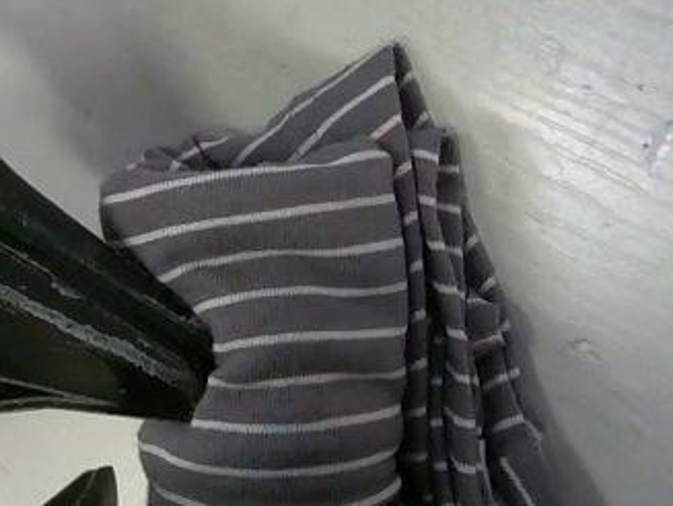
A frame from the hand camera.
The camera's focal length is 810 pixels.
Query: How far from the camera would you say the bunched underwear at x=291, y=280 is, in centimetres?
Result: I'd say 12.1 cm.
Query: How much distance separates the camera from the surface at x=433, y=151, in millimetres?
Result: Depth: 128 mm.
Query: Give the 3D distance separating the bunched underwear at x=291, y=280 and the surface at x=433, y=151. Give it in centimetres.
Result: It's about 3.0 cm.
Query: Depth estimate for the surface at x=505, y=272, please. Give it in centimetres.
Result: Somewhere near 13.6 cm.
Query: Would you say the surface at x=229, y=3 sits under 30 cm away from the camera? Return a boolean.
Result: true
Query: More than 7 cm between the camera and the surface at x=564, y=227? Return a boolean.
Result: true
